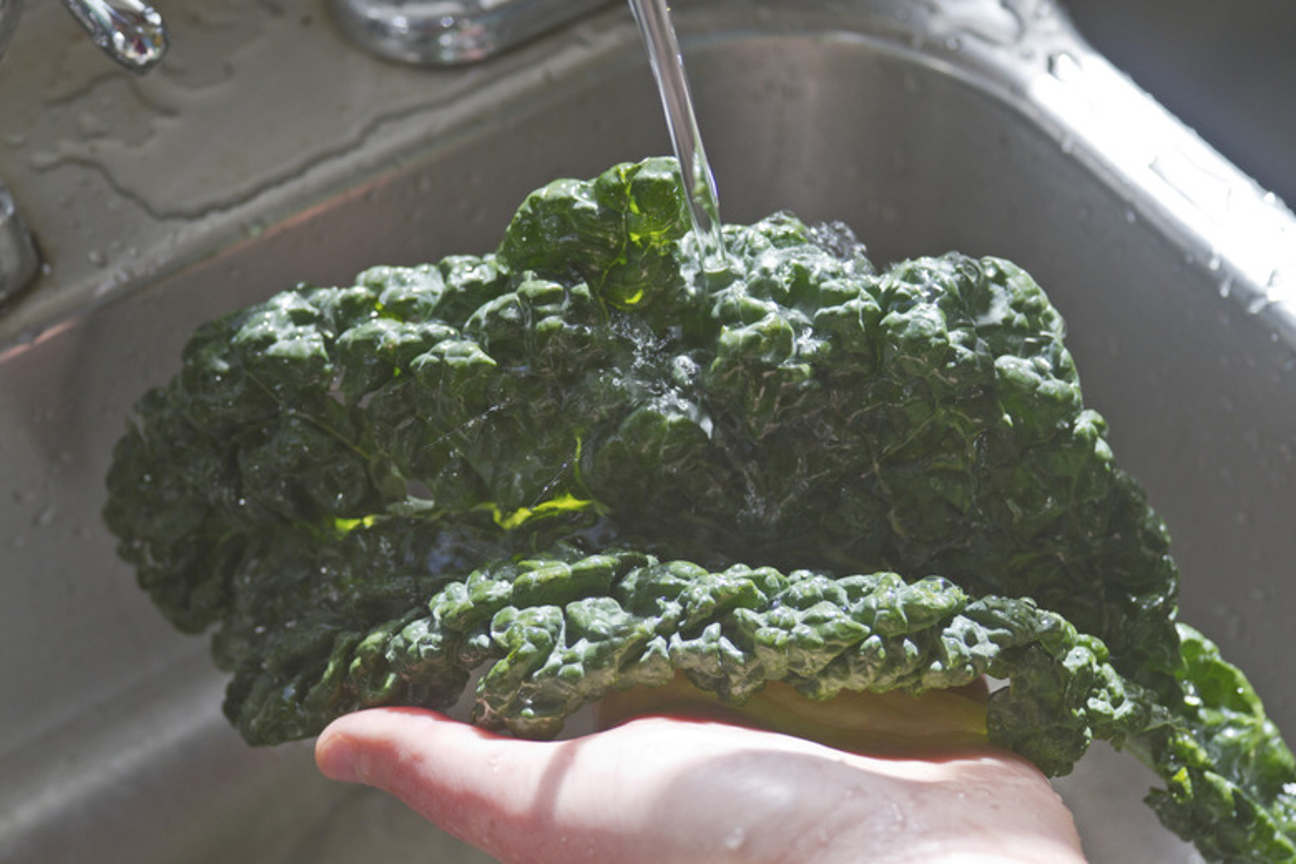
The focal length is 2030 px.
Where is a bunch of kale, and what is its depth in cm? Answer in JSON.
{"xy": [680, 500], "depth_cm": 49.6}
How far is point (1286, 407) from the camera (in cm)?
55.4
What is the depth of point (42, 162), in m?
0.62
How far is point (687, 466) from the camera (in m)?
0.48
